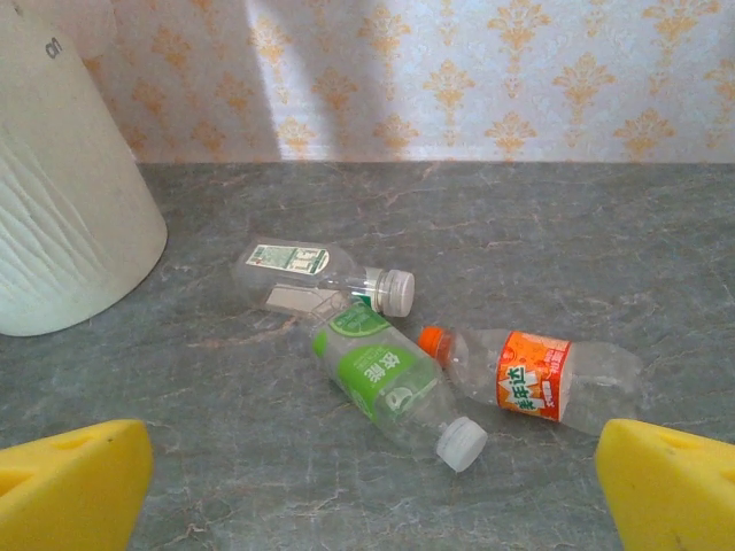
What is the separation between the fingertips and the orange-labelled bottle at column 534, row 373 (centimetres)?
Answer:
23.0
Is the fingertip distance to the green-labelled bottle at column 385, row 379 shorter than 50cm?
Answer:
yes
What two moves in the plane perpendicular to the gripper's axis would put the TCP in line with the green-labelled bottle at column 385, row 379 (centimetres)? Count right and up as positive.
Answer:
[0.9, -12.8]
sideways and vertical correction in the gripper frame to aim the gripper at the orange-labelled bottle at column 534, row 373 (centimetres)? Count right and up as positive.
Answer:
[10.6, -11.7]
